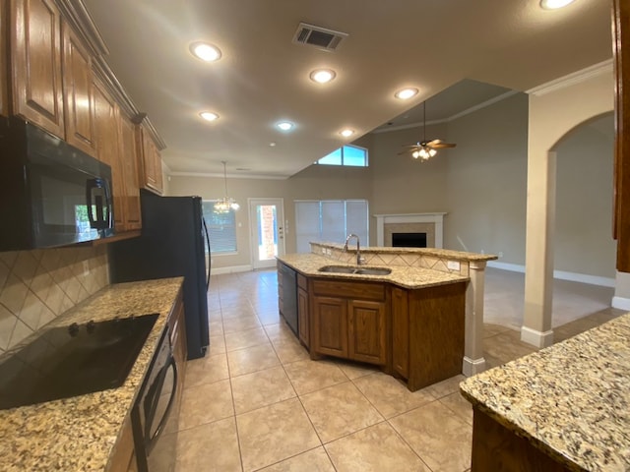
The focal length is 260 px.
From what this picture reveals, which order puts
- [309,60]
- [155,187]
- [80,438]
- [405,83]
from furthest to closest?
[155,187]
[405,83]
[309,60]
[80,438]

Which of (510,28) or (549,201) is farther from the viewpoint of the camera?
(549,201)

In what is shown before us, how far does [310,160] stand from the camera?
16.9ft

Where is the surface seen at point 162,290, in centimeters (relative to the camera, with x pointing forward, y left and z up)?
(213, 126, -45)

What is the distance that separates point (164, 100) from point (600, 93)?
3751mm

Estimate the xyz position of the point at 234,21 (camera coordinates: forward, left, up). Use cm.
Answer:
(146, 46, 122)

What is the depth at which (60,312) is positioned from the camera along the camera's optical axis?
62.4 inches

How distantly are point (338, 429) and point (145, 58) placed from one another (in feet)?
9.36

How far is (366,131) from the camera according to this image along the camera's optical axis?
3.41 meters

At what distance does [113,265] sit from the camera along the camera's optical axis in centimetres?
244

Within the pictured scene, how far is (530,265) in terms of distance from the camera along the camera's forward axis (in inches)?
106

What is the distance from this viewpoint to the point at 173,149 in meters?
4.11

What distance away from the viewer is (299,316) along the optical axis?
279cm

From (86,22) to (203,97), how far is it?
112 centimetres

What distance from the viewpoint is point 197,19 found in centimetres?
143

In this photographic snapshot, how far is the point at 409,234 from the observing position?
782 centimetres

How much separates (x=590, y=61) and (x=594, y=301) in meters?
3.74

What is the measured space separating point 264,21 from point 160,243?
6.81ft

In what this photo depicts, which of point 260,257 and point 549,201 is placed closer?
point 549,201

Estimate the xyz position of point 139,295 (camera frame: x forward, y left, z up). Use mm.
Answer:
(2012, 1370, -464)

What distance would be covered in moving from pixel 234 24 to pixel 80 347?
189 centimetres

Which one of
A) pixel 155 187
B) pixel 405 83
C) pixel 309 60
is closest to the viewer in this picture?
pixel 309 60
